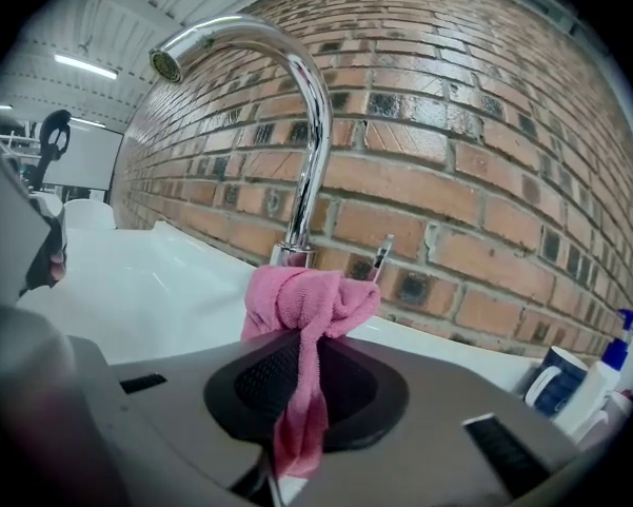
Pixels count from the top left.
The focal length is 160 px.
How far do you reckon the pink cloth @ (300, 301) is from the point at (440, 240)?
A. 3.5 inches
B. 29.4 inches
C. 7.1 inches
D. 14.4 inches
C
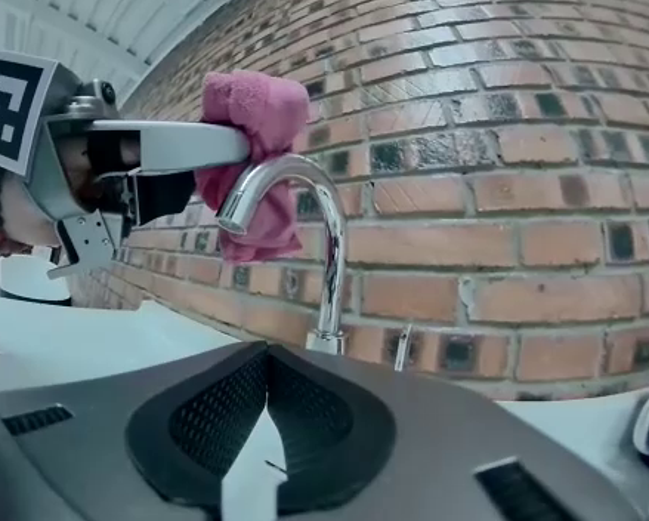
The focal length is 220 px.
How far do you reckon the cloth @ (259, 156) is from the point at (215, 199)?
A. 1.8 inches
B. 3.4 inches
A
